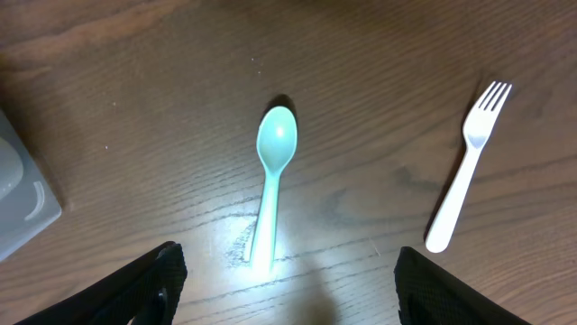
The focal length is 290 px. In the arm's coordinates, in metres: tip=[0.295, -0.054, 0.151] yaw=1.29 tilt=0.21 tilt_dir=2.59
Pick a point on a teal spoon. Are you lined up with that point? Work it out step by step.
Teal spoon: at (271, 181)
Where the gripper would land: (276, 163)
Gap right in the image ≈ -0.004 m
Gap up in the image ≈ -0.017 m
Image right, in the arm's axes = (cos(yaw), sin(yaw)) = (cos(1.29), sin(1.29)) = (0.277, 0.961)
Image up, in the arm's axes = (-sin(yaw), cos(yaw)) = (-0.961, 0.277)
Move = gap right * image right + gap up * image up = -0.004 * (0.277, 0.961) + (-0.017) * (-0.961, 0.277) = (0.015, -0.009) m
Target = tip + move = (0.295, -0.054) + (0.015, -0.009) = (0.310, -0.063) m
Length of the move = sqrt(0.015^2 + (-0.009)^2) = 0.017 m
Lined up (within 0.02 m)? 0.017 < 0.02, so yes
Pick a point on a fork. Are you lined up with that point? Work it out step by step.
Fork: at (464, 176)
Where the gripper would land: (276, 163)
Gap right in the image ≈ 0.165 m
Gap up in the image ≈ -0.014 m
Image right, in the arm's axes = (cos(yaw), sin(yaw)) = (cos(1.29), sin(1.29)) = (0.277, 0.961)
Image up, in the arm's axes = (-sin(yaw), cos(yaw)) = (-0.961, 0.277)
Move = gap right * image right + gap up * image up = 0.165 * (0.277, 0.961) + (-0.014) * (-0.961, 0.277) = (0.059, 0.155) m
Target = tip + move = (0.295, -0.054) + (0.059, 0.155) = (0.354, 0.101) m
Length of the move = sqrt(0.059^2 + 0.155^2) = 0.166 m
Lined up (within 0.02 m)? 0.166 >= 0.02, so no
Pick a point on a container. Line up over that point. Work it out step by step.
Container: at (22, 193)
Where the gripper would land: (276, 163)
Gap right in the image ≈ -0.219 m
Gap up in the image ≈ -0.029 m
Image right, in the arm's axes = (cos(yaw), sin(yaw)) = (cos(1.29), sin(1.29)) = (0.277, 0.961)
Image up, in the arm's axes = (-sin(yaw), cos(yaw)) = (-0.961, 0.277)
Move = gap right * image right + gap up * image up = -0.219 * (0.277, 0.961) + (-0.029) * (-0.961, 0.277) = (-0.033, -0.218) m
Target = tip + move = (0.295, -0.054) + (-0.033, -0.218) = (0.262, -0.272) m
Length of the move = sqrt((-0.033)^2 + (-0.218)^2) = 0.220 m
Lined up before the move (within 0.02 m)? 0.220 >= 0.02, so no
